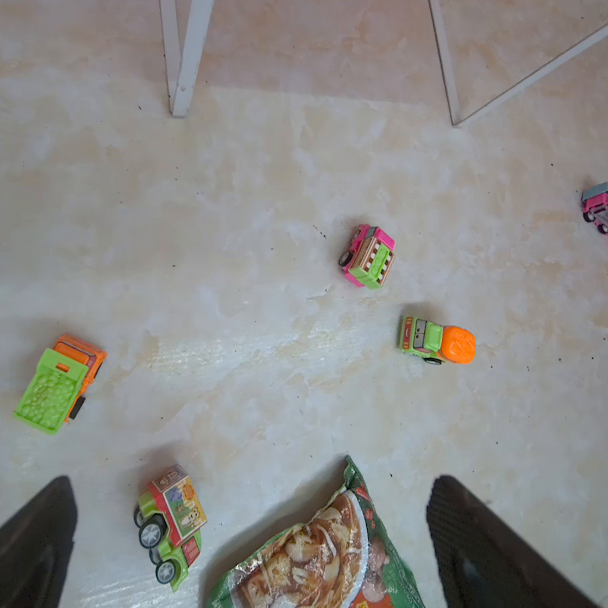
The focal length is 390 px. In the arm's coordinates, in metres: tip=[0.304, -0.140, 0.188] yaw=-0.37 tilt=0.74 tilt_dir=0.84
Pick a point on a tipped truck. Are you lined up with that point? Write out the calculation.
Tipped truck: pixel (171, 525)
Spot straight below the gripper: (168, 413)
Gap right in the picture ≈ 0.001 m
Gap up in the picture ≈ -0.054 m
Picture right, in the arm's axes = (cos(yaw), sin(yaw)) = (cos(-0.37), sin(-0.37)) = (0.932, -0.362)
Picture up, in the arm's axes = (-sin(yaw), cos(yaw)) = (0.362, 0.932)
Move = gap right × picture right + gap up × picture up = 0.001 × (0.932, -0.362) + (-0.054) × (0.362, 0.932) = (-0.019, -0.051) m
Target = tip + move = (0.304, -0.140) + (-0.019, -0.051) = (0.285, -0.191) m
Length of the move = √((-0.019)² + (-0.051)²) = 0.054 m
Lined up (within 0.02 m)? 0.054 ≥ 0.02, so no
